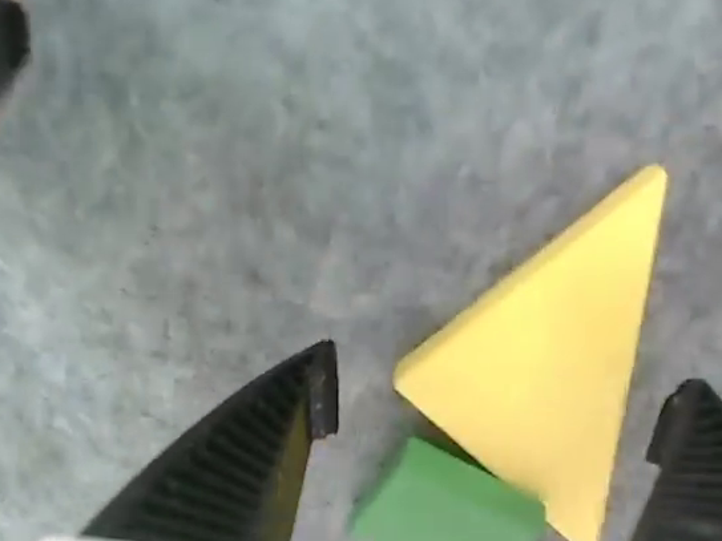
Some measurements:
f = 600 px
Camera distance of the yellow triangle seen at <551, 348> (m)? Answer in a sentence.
The distance from the camera to the yellow triangle seen at <551, 348> is 0.129 m.
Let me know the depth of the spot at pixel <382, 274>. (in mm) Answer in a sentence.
The camera sees the spot at pixel <382, 274> at a depth of 131 mm.
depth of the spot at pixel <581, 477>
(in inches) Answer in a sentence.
Measured from the camera, the spot at pixel <581, 477> is 5.7 in away.
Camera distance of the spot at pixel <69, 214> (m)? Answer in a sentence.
The spot at pixel <69, 214> appears at a camera distance of 0.130 m.
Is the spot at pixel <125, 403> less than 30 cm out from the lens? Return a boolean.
true
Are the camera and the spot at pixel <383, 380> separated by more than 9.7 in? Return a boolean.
false
